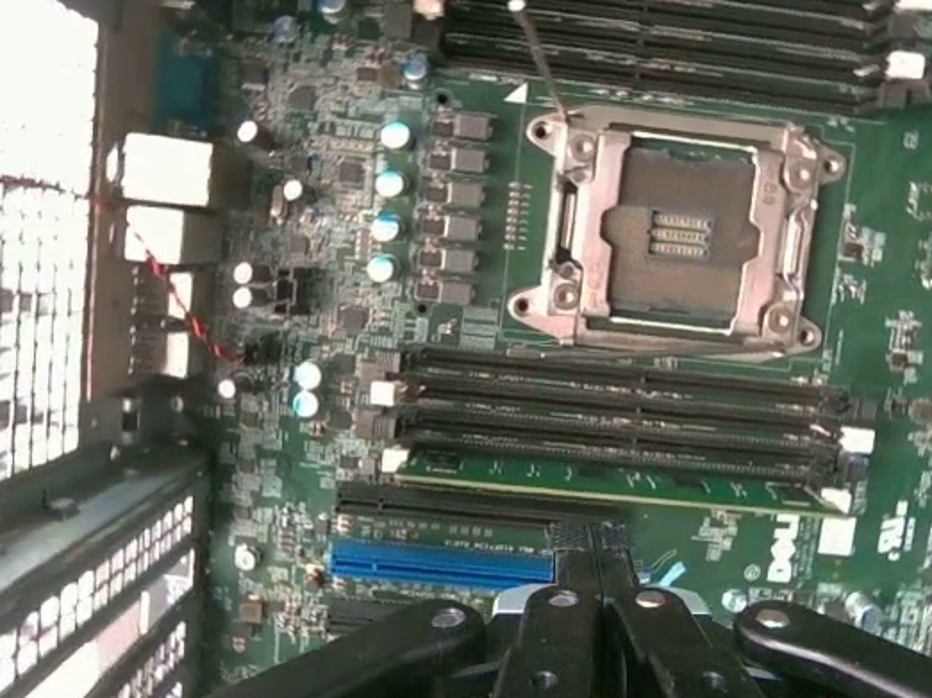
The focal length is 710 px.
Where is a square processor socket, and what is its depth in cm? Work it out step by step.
Location: (681, 218)
Opposite edges: (548, 222), (807, 249)
Apparent span = sqrt((807 - 548)^2 + (249 - 222)^2) = 260 px
Physical span ≈ 8.4 cm
Distance = focal length * physical span / apparent span = 710 * 8.4 / 260 = 22.9 cm
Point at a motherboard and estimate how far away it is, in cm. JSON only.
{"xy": [723, 290], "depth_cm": 22.7}
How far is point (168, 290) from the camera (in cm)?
20.7
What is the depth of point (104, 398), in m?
0.197
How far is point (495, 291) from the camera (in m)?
0.227
